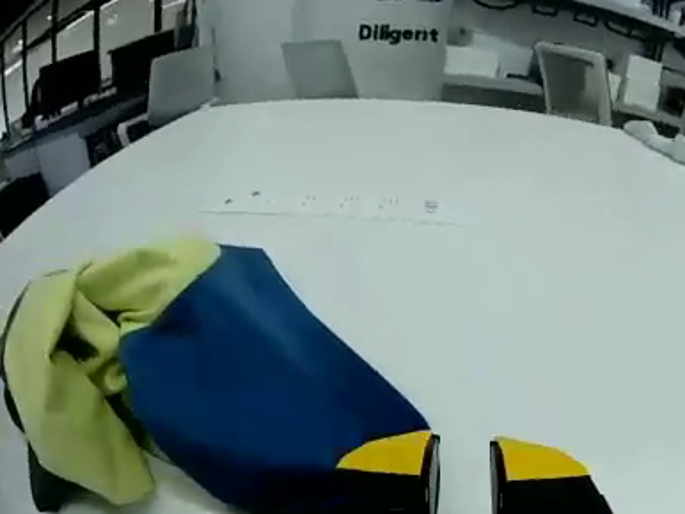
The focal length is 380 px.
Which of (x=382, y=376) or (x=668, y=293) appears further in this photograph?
(x=668, y=293)

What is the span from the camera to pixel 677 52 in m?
1.540

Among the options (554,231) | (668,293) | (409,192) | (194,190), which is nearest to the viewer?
(668,293)

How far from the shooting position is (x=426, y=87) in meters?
2.281

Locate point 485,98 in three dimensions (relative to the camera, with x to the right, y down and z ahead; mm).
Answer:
(849, -1026, 2102)

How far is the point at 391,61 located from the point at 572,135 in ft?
6.393

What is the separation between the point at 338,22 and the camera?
7.145 ft

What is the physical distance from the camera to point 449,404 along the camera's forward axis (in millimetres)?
184

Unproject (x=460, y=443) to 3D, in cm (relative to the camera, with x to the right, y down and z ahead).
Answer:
(5.4, 9.4, 16.4)

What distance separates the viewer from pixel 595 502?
0.172ft

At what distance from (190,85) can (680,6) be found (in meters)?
3.296

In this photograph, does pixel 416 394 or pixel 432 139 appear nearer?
pixel 416 394

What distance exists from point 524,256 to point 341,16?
8.090 ft

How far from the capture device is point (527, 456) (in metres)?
0.081

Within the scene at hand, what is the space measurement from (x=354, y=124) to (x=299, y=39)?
1.938 m

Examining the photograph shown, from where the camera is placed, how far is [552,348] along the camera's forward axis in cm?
20.4

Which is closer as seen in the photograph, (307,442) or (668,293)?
(307,442)

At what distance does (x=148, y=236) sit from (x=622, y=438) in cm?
44.6

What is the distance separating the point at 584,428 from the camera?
0.505 ft

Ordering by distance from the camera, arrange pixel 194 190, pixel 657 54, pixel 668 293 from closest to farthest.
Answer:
pixel 668 293, pixel 194 190, pixel 657 54

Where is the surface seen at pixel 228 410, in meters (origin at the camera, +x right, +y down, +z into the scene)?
(-0.058, 0.070, 0.163)

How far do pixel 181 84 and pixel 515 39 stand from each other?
6.861 feet

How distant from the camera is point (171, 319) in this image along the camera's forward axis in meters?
0.190
